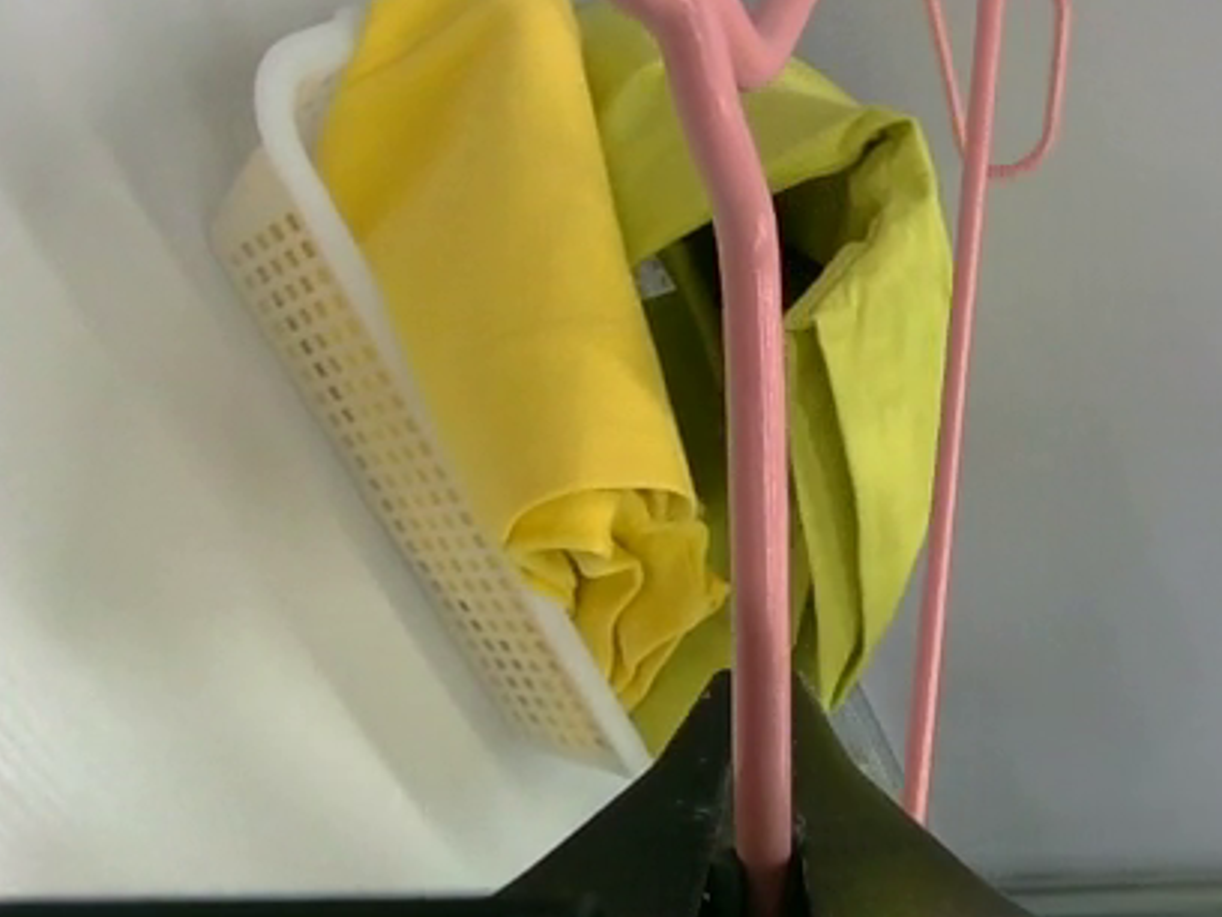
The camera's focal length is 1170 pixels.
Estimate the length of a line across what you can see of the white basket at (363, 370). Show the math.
Real size ≈ 30.0 cm
Edges: (261, 64), (518, 732)
Size in pixels = √((518 - 261)² + (732 - 64)²) = 716 px
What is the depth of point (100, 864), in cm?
39.4
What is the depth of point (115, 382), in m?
0.431
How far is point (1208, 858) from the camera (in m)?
0.777
